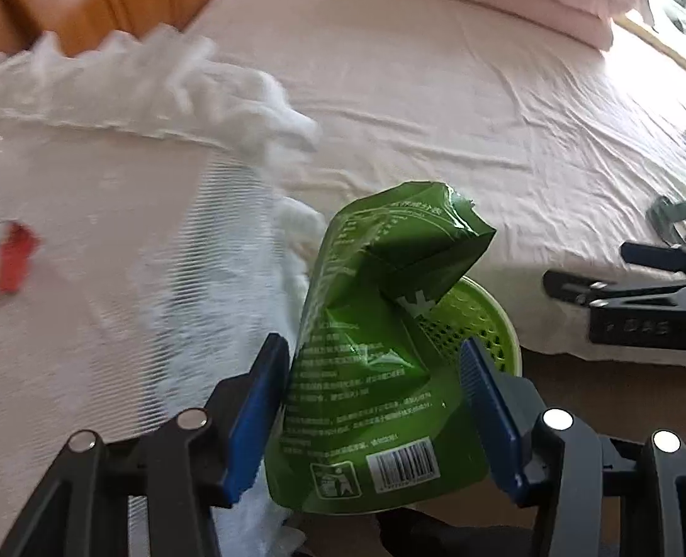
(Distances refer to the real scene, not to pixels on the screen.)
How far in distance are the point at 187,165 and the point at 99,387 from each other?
5.56 inches

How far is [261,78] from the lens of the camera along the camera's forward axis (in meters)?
0.252

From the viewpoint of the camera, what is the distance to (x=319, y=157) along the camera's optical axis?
2.022 ft

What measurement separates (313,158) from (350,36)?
1.274 feet

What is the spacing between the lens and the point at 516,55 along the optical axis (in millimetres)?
813

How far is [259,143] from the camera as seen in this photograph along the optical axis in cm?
24.2

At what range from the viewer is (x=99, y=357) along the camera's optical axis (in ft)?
0.575

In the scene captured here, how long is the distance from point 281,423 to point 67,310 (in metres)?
0.163

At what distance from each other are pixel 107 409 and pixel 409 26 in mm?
981

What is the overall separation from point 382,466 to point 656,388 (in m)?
1.433

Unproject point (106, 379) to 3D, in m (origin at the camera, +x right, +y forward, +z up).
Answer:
(-0.124, 0.172, -0.054)

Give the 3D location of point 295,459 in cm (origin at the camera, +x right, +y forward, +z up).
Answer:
(-1.4, 10.0, -5.1)

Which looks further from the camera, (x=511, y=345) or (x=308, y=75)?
(x=308, y=75)

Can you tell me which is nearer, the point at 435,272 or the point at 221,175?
the point at 435,272

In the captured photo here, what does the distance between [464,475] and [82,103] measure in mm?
337

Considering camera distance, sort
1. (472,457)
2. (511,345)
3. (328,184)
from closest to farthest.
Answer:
(472,457), (511,345), (328,184)

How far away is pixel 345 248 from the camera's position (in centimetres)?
10.8

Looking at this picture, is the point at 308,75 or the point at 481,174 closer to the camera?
the point at 481,174

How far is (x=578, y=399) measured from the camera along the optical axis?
96.3cm

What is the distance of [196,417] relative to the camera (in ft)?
0.252

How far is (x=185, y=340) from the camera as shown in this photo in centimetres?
19.6

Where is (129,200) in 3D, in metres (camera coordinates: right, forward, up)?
(-0.133, 0.211, 0.046)

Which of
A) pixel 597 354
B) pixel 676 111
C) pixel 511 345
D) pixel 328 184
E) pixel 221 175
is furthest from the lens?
pixel 676 111
